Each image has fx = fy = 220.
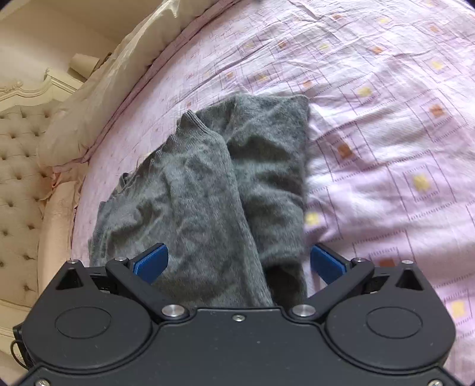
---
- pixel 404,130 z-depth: 0.121 meters
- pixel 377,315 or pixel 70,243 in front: pixel 377,315
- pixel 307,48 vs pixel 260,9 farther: pixel 260,9
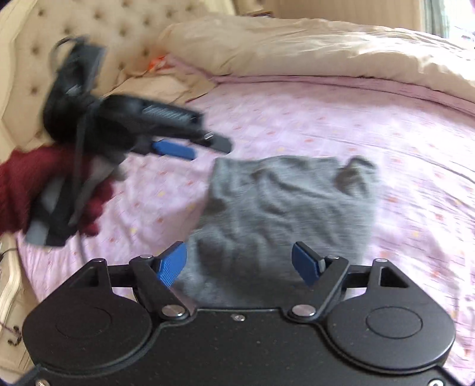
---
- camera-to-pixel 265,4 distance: 1.524 meters
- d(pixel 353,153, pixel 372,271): 0.320 meters
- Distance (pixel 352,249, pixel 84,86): 0.293 meters
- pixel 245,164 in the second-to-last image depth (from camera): 0.188 meters
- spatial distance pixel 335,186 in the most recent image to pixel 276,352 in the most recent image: 0.271 meters
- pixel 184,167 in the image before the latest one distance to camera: 0.233 meters
